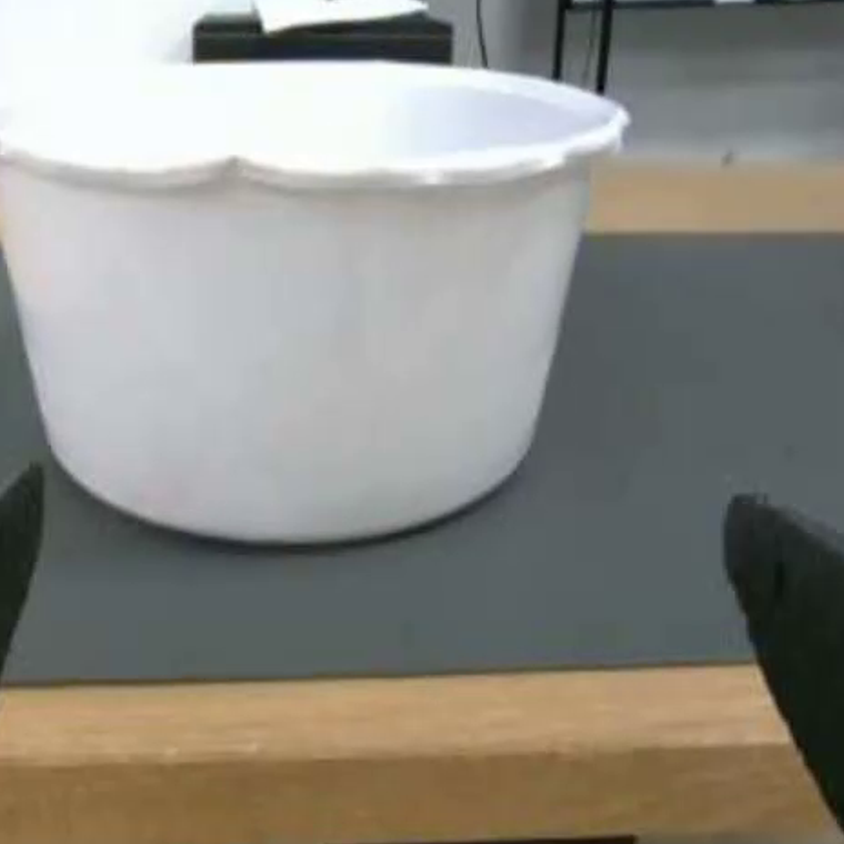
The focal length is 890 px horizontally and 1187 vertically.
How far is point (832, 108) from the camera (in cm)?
295.5
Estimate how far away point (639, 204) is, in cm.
66.0
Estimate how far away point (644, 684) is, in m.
0.230
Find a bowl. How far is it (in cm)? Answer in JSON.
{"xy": [297, 302], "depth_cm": 23.2}
